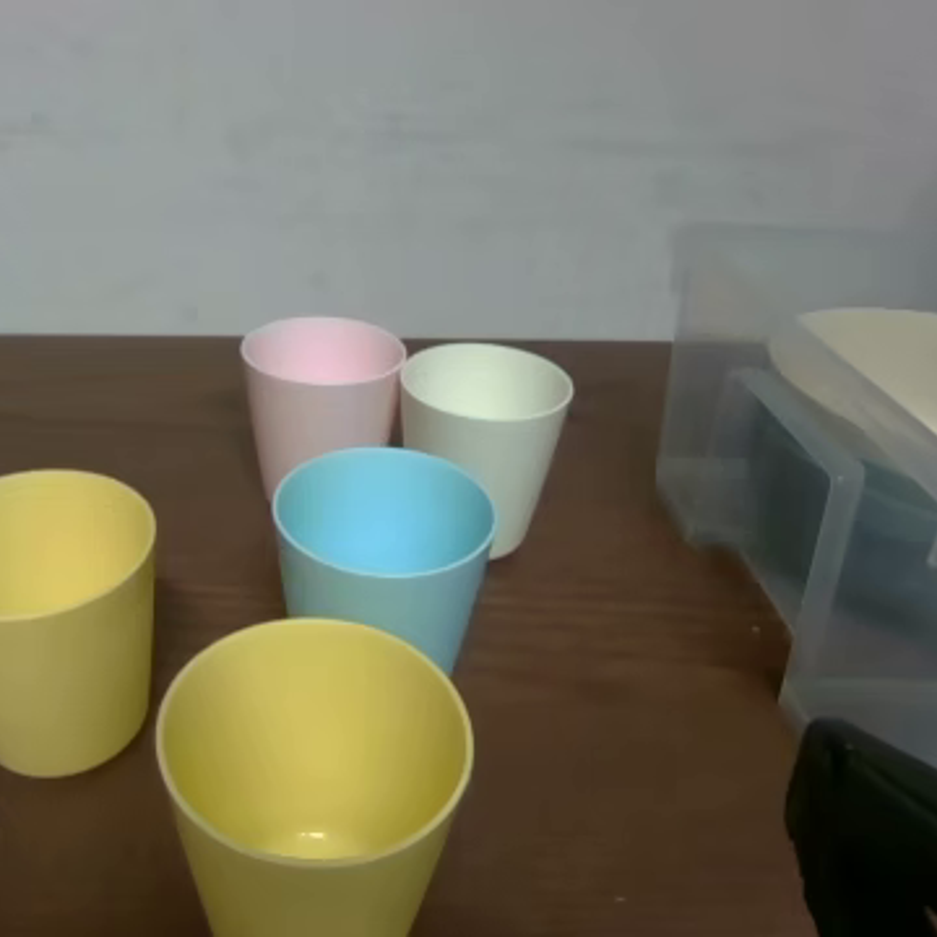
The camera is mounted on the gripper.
To put a marker next to the yellow cup near (27, 560) on the side nearest the blue cup near (383, 516), should it go on the left or right of the yellow cup near (27, 560) in the photo? Return JSON.
Answer: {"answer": "right"}
After the wrist spins the camera half a turn around its viewing axis, where would the blue cup near (383, 516) be relative to the yellow cup near (27, 560): right or left? Return JSON.
Answer: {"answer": "left"}
